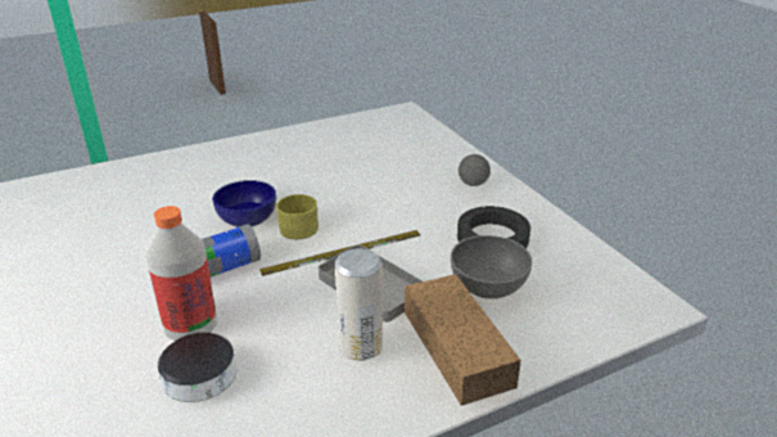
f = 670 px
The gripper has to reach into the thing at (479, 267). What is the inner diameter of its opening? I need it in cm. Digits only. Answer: 10.6
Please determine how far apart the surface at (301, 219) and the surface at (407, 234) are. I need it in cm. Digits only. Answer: 16.5
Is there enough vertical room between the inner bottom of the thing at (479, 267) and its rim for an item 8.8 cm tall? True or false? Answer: False
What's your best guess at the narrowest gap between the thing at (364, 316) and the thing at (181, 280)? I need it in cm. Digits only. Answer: 16.7
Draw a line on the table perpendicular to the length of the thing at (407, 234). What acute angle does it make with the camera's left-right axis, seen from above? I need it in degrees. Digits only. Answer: 67
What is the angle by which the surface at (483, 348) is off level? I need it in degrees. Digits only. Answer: 0
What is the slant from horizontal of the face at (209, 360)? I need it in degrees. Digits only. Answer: 0
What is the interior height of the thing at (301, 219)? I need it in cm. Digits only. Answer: 4.2
